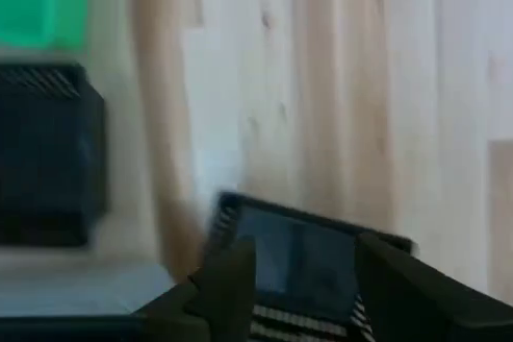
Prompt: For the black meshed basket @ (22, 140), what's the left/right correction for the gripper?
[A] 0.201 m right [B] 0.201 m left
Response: B

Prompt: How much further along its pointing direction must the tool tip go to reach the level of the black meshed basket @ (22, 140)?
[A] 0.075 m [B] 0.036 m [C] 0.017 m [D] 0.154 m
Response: D

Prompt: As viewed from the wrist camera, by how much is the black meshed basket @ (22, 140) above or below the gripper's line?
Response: 0.005 m up

